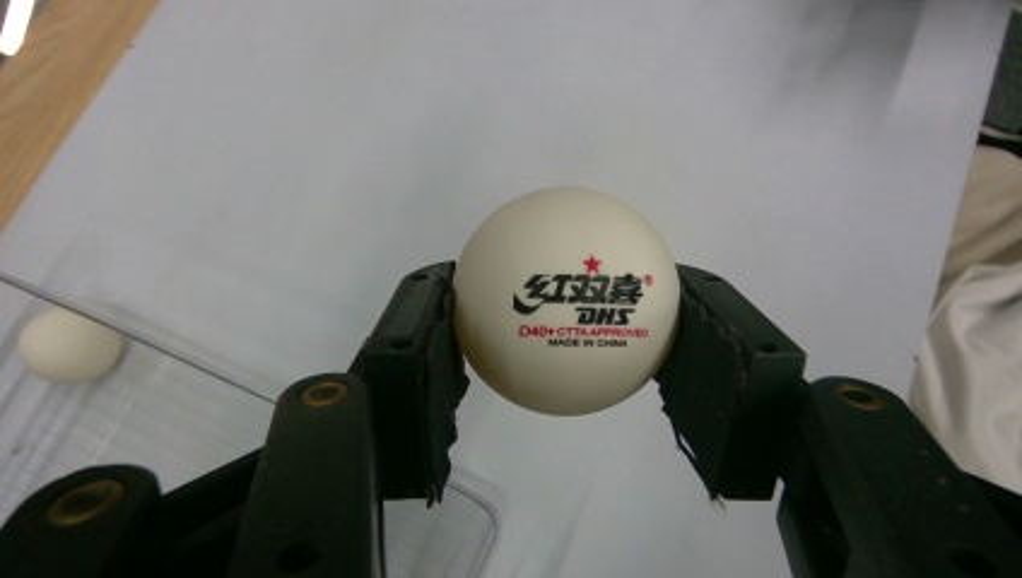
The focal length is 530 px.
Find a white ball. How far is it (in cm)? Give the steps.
Pixel: (68, 348)
Edge pixels: (55, 381), (81, 319)
Size in the image = sqrt((81 - 55)**2 + (381 - 319)**2) = 67 px
Actual size ~ 3.2 cm
Depth = focal length * actual size / size in the image = 530 * 3.2 / 67 = 25.3 cm
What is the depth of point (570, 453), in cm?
26.7
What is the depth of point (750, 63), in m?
0.316
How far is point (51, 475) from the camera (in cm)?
27.0
